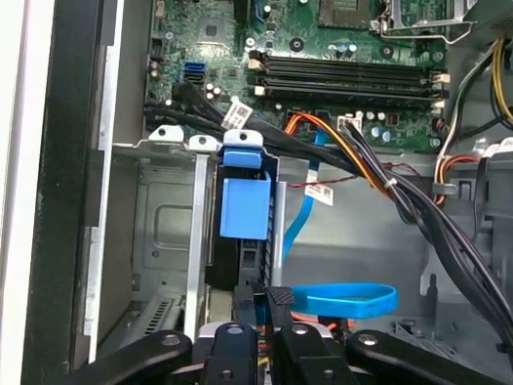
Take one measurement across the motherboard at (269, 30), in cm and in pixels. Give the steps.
True size ≈ 23.0 cm
Opposite edges: (152, 29), (433, 33)
Apparent size = sqrt((433 - 152)^2 + (33 - 29)^2) = 281 px
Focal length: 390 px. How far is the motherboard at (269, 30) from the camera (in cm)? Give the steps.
Distance = focal length * true size / apparent size = 390 * 23.0 / 281 = 31.9 cm
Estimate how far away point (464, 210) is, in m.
0.267
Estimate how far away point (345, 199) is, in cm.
33.3
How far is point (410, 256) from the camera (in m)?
0.329
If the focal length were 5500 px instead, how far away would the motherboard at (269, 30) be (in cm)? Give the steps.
Distance = focal length * true size / apparent size = 5500 * 23.0 / 281 = 450.2 cm
